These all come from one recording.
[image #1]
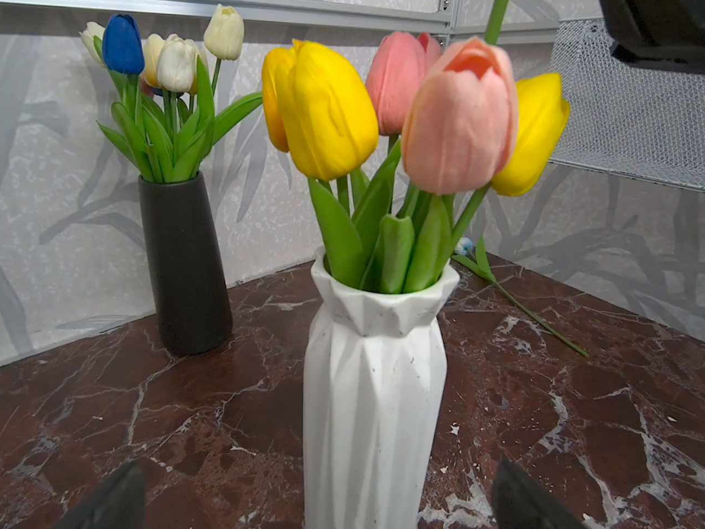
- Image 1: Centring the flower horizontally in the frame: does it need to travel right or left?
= left
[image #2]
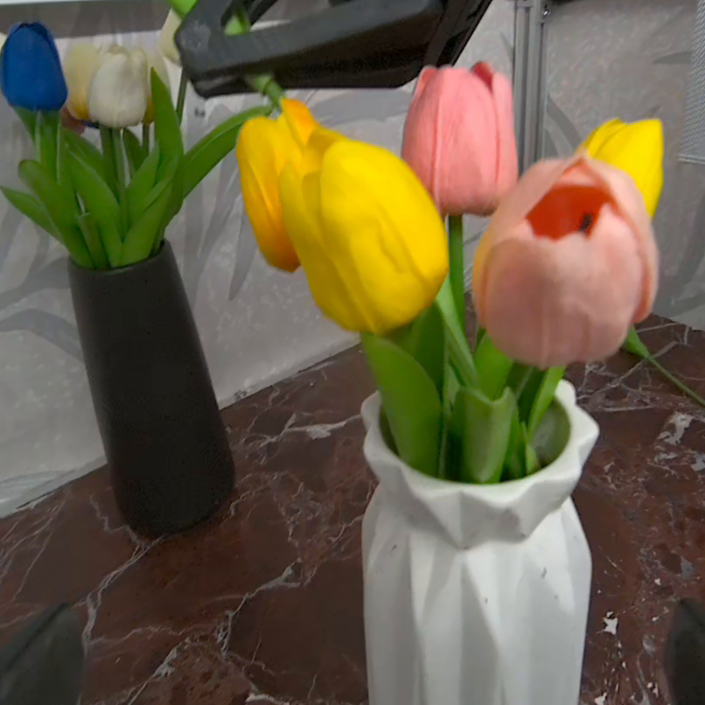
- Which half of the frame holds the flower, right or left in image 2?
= right
